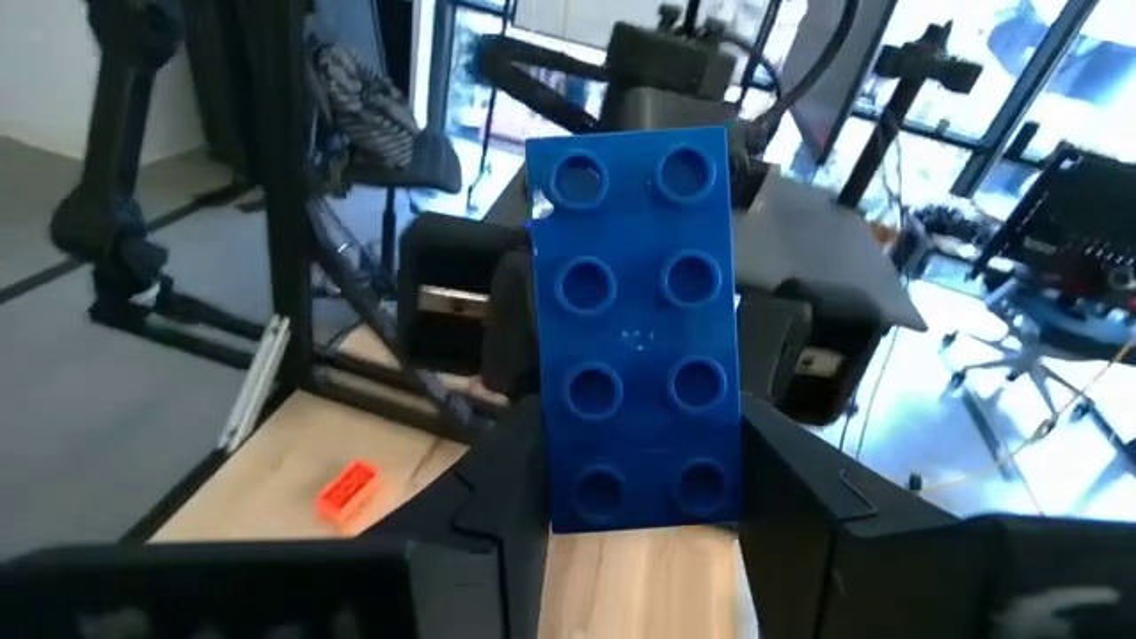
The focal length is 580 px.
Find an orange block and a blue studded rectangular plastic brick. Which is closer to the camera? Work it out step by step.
Orange block: pixel (345, 496), depth ~ 59.4 cm
Blue studded rectangular plastic brick: pixel (632, 245), depth ~ 9.2 cm
Comparison: 9.2 < 59.4
Closer to the camera: blue studded rectangular plastic brick
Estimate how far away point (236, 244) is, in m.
2.473
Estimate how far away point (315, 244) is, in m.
0.598
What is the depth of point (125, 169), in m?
0.675
